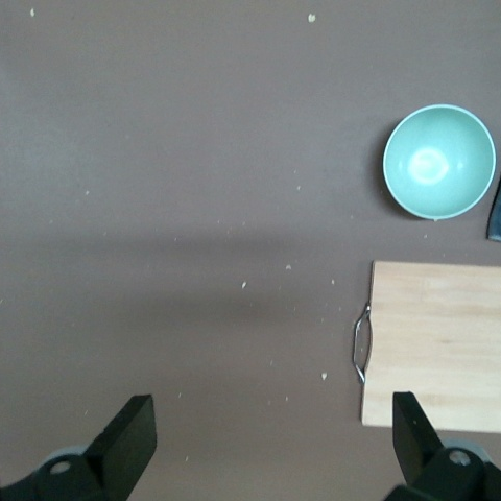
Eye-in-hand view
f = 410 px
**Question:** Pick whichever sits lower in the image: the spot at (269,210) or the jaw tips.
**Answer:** the jaw tips

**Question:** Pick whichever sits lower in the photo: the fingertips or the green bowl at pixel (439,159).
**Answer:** the fingertips

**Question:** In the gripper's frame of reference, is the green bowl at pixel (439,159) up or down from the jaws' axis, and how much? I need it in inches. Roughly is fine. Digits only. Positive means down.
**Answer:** -5

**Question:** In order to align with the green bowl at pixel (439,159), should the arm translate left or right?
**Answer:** right

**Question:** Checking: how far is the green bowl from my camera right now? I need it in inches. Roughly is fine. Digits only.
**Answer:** 20

